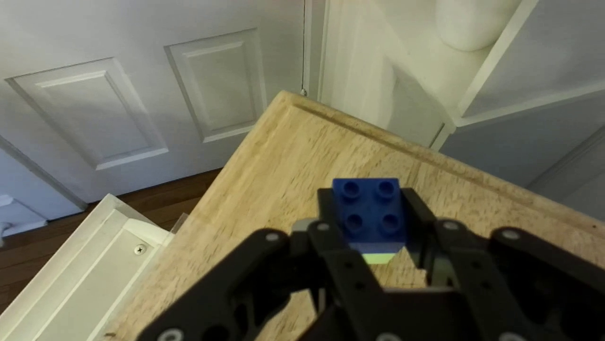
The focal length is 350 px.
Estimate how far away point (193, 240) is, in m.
0.190
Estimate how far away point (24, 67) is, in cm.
66.6
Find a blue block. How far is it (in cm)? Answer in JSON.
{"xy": [366, 197], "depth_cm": 15.9}
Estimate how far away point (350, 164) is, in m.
0.211
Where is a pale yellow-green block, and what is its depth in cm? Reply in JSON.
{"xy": [383, 259], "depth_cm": 16.8}
